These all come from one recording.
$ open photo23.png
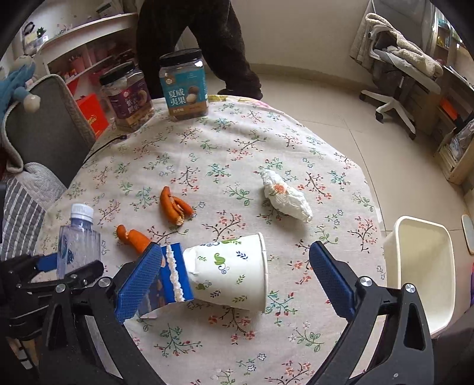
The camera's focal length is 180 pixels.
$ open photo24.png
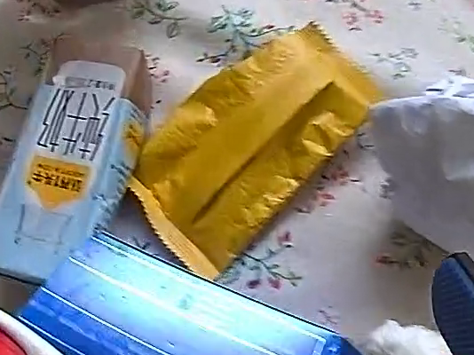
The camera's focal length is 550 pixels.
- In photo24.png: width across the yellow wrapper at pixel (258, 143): 7 cm
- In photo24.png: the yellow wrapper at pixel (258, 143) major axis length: 13 cm
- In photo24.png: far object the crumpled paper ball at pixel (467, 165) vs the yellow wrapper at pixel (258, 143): The yellow wrapper
